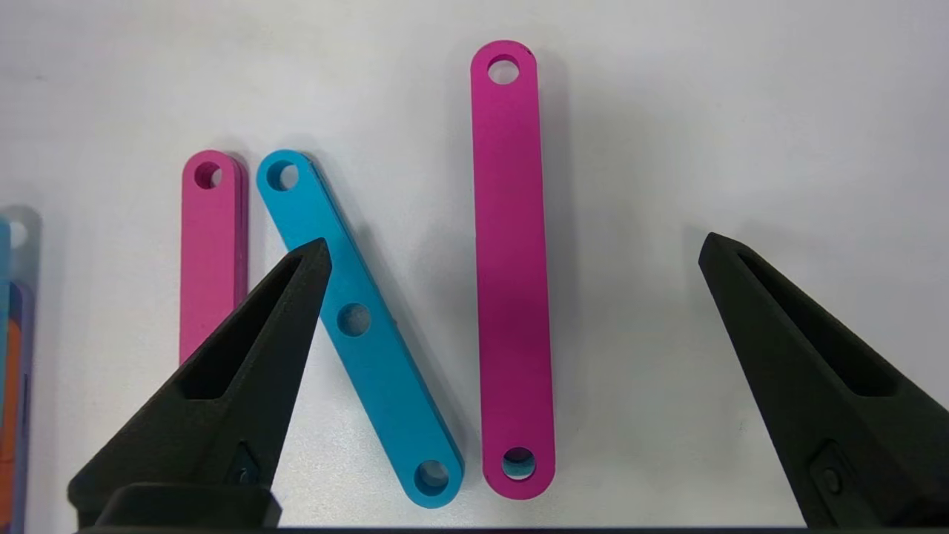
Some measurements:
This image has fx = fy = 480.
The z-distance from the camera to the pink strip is 5.4 inches.
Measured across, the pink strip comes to 0.8 inches.
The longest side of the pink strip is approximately 5.2 inches.
